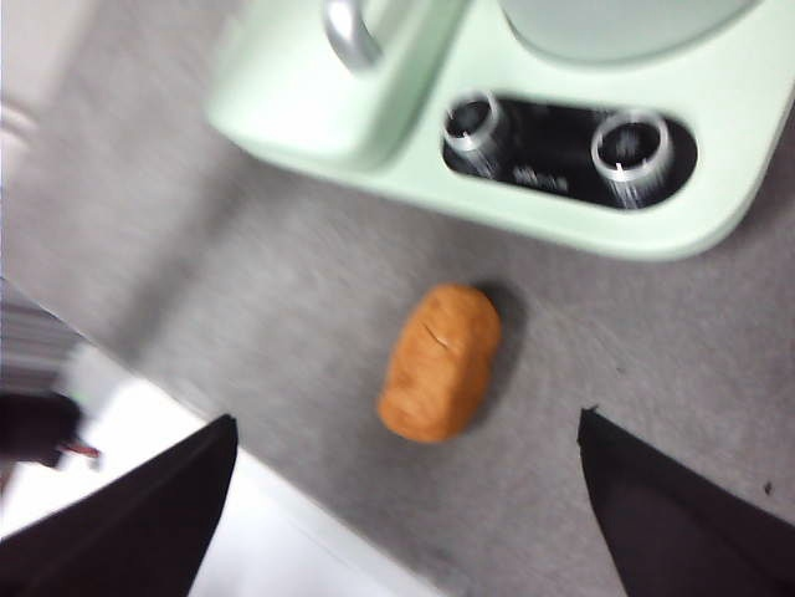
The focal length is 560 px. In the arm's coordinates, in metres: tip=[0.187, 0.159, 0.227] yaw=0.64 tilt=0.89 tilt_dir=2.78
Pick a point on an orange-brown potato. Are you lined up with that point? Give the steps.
Orange-brown potato: at (440, 366)
Spot straight below the gripper: (629, 472)
Offset right in the image ≈ -0.079 m
Offset up in the image ≈ 0.053 m
Image right, in the arm's axes = (cos(yaw), sin(yaw)) = (cos(0.64), sin(0.64)) = (0.802, 0.597)
Image up, in the arm's axes = (-sin(yaw), cos(yaw)) = (-0.597, 0.802)
Move = offset right × image right + offset up × image up = -0.079 × (0.802, 0.597) + 0.053 × (-0.597, 0.802) = (-0.095, -0.005) m
Goal = tip + move = (0.187, 0.159) + (-0.095, -0.005) = (0.092, 0.154) m
Length of the move = √((-0.095)² + (-0.005)²) = 0.095 m
Lined up (within 0.02 m)? 0.095 ≥ 0.02, so no
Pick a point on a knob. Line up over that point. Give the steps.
Knob: at (630, 143)
Spot straight below the gripper: (629, 472)
Offset right in the image ≈ 0.033 m
Offset up in the image ≈ 0.138 m
Image right, in the arm's axes = (cos(yaw), sin(yaw)) = (cos(0.64), sin(0.64)) = (0.802, 0.597)
Image up, in the arm's axes = (-sin(yaw), cos(yaw)) = (-0.597, 0.802)
Move = offset right × image right + offset up × image up = 0.033 × (0.802, 0.597) + 0.138 × (-0.597, 0.802) = (-0.056, 0.130) m
Goal = tip + move = (0.187, 0.159) + (-0.056, 0.130) = (0.131, 0.289) m
Length of the move = √((-0.056)² + 0.130²) = 0.142 m
Already lined up (within 0.02 m)? 0.142 ≥ 0.02, so no
